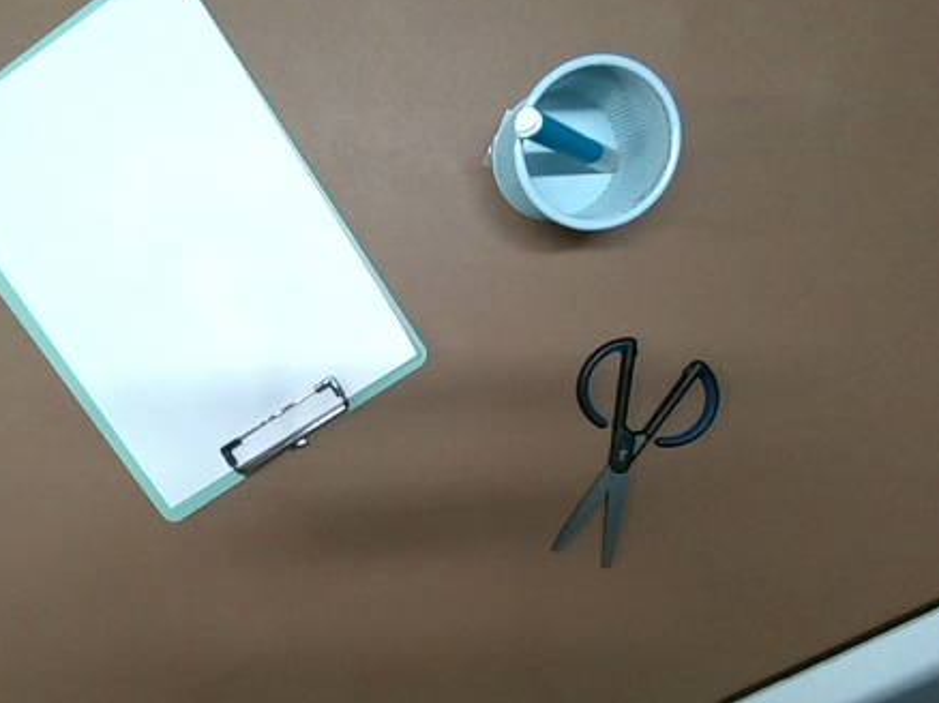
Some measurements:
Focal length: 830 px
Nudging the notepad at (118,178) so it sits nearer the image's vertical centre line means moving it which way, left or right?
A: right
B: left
A
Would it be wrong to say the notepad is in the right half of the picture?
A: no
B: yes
B
